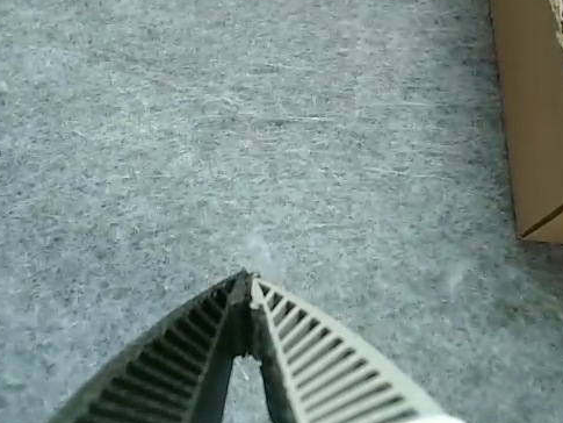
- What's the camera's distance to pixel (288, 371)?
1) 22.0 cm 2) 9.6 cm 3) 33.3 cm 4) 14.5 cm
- 2) 9.6 cm
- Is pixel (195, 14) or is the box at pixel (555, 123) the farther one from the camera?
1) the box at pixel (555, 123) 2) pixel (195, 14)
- 2) pixel (195, 14)
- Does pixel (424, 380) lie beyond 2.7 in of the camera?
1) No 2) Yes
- 2) Yes
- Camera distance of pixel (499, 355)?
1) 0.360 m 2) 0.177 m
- 2) 0.177 m
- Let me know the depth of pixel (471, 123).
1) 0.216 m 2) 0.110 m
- 1) 0.216 m
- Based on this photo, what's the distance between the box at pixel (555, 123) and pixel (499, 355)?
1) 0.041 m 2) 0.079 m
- 2) 0.079 m
